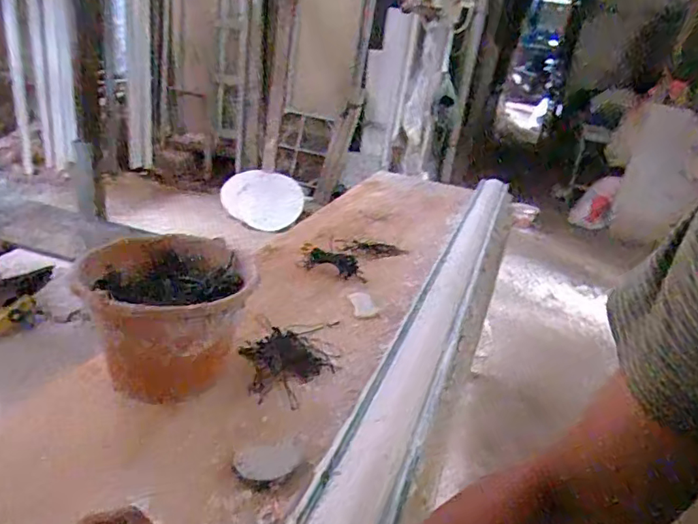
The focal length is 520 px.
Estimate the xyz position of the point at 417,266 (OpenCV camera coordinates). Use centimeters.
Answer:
(19.5, 1.4, 148.0)

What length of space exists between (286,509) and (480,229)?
1219mm

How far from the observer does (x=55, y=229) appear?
203.3 cm

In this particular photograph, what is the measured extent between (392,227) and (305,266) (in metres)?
0.511

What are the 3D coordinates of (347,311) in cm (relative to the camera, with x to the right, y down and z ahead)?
(-0.3, 11.1, 116.2)

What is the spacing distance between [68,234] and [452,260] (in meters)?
1.535

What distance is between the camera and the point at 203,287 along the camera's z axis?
88.2 cm

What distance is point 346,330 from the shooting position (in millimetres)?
1095

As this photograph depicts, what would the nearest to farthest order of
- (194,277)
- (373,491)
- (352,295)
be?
(373,491)
(194,277)
(352,295)

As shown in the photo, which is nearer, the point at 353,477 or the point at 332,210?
the point at 353,477

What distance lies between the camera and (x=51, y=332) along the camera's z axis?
2361 mm

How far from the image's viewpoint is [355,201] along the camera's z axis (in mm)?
1969

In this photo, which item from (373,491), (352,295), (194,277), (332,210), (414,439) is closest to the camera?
(373,491)

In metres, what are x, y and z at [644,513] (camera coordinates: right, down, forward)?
(0.199, 0.169, 0.353)

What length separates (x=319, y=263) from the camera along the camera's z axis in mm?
1368

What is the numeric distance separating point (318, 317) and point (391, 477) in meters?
0.499

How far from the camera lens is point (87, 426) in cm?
74.8

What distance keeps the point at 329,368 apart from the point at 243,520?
0.355 m

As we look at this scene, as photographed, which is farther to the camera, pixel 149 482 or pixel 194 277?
pixel 194 277

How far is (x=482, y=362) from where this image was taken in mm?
2529

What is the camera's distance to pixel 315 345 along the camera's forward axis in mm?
1021

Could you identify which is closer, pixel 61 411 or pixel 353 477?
pixel 353 477

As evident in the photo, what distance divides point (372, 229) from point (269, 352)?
849 mm
